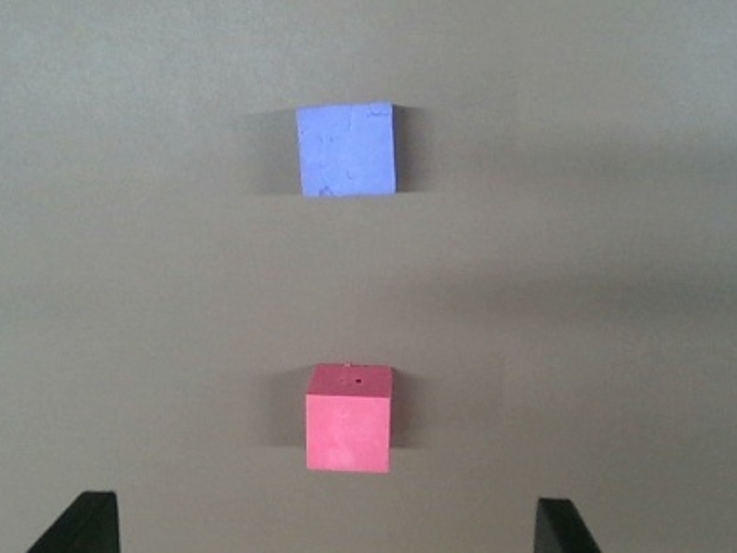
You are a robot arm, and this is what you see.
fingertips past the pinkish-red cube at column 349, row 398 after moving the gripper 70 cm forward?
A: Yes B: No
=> A: Yes
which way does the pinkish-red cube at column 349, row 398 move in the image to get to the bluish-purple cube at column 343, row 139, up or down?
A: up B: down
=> A: up
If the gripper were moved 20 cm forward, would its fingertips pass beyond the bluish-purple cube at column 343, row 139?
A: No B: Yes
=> A: No
